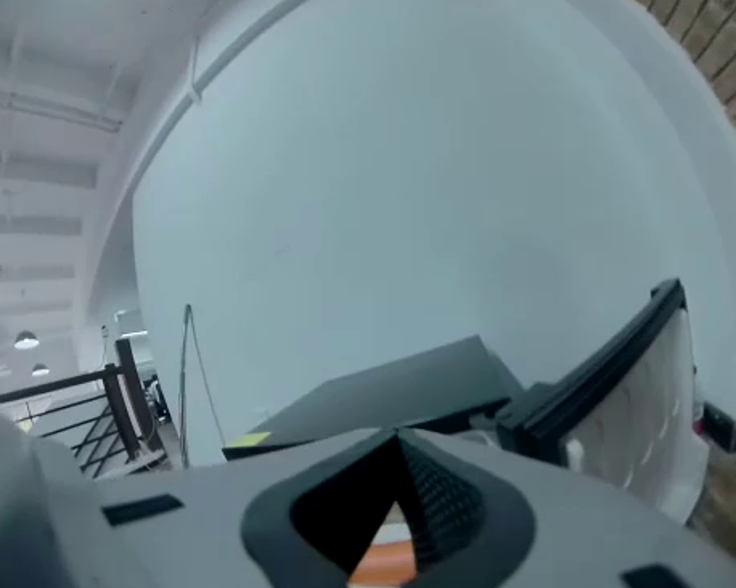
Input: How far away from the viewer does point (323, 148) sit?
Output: around 68.1 centimeters
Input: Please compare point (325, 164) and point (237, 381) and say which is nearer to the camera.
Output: point (325, 164)
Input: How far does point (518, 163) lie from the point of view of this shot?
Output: around 46.4 centimeters
